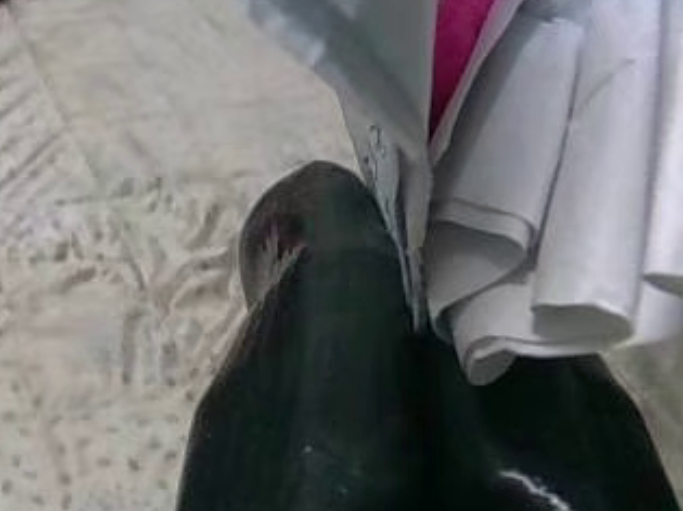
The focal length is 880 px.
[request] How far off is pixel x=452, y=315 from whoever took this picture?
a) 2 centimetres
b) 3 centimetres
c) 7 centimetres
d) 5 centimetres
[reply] c) 7 centimetres
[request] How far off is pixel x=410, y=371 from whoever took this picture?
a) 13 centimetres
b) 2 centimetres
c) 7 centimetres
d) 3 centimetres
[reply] c) 7 centimetres
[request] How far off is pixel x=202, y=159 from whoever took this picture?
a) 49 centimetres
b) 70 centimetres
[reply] b) 70 centimetres
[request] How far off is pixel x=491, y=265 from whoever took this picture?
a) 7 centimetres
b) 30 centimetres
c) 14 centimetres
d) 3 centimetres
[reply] a) 7 centimetres
